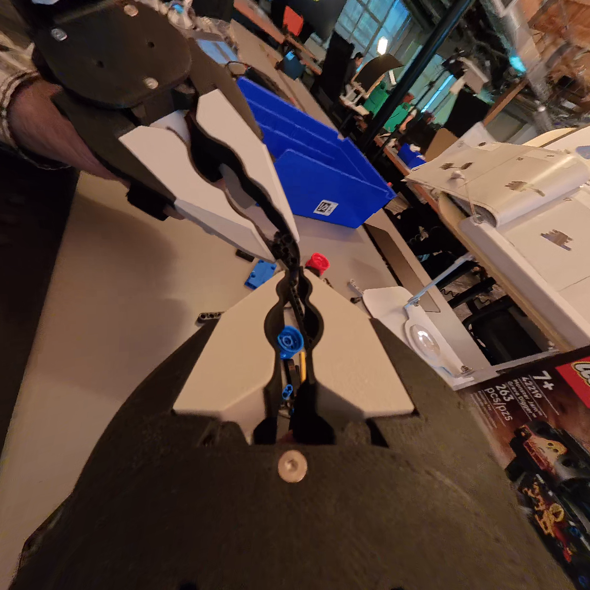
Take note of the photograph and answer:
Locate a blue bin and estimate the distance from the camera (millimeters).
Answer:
[319,172], 372 millimeters

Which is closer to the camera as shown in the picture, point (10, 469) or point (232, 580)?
point (232, 580)

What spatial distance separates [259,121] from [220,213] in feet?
1.433

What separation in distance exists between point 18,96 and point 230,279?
19.9cm

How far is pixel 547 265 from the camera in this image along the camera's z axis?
275 millimetres

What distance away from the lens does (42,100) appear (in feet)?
0.538

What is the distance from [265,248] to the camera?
152 mm

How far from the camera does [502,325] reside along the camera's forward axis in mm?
1185

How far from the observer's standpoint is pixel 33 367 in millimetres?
154

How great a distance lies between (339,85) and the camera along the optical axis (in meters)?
2.122

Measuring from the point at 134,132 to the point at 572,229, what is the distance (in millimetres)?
430

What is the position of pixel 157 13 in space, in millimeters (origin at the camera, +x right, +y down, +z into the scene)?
(-77, -158, 139)

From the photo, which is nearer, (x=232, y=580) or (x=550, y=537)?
(x=232, y=580)

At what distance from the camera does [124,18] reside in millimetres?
133

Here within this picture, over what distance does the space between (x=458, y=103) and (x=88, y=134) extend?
2.278 metres

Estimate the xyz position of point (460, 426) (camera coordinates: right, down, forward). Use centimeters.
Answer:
(4.0, 3.2, 6.0)

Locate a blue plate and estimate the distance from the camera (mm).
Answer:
(260,273), 299 mm

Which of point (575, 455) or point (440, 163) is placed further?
point (440, 163)

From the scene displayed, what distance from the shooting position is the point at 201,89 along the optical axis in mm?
146
